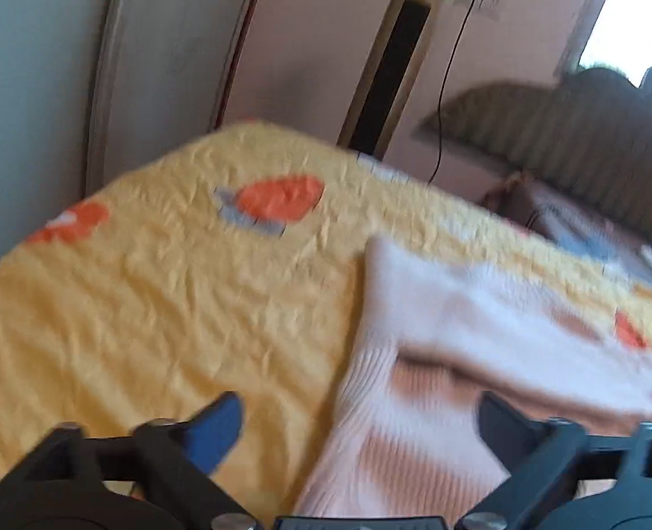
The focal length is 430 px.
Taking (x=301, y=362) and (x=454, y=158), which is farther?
(x=454, y=158)

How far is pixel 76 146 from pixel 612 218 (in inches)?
71.95

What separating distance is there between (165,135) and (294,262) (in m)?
0.940

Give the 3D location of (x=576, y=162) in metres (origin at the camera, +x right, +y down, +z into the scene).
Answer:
(0.934, -0.405, 1.393)

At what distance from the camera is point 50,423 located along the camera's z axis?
0.662 ft

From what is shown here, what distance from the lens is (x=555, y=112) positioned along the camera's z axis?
4.333 feet

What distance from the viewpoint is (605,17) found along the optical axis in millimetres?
1165

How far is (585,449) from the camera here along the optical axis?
0.251 ft

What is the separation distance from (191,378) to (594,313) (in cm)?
61.1

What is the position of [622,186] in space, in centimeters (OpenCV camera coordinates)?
(116.4, -33.6, 139.1)

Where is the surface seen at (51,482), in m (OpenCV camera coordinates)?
(-0.054, 0.040, 0.062)

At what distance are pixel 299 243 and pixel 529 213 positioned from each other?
1.004m

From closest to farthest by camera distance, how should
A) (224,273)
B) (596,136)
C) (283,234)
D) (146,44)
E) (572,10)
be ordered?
(224,273) < (283,234) < (146,44) < (572,10) < (596,136)

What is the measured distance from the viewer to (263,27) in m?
1.375

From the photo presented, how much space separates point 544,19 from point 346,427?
61.27 inches

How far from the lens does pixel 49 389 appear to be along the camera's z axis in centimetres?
21.8

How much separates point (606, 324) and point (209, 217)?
59.7cm

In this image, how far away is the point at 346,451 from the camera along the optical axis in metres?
0.237

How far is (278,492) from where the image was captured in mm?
221

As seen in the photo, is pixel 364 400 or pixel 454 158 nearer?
pixel 364 400

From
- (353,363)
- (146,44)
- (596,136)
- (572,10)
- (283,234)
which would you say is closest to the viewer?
(353,363)

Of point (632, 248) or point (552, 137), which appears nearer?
point (632, 248)

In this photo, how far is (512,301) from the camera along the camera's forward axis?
1.634 feet
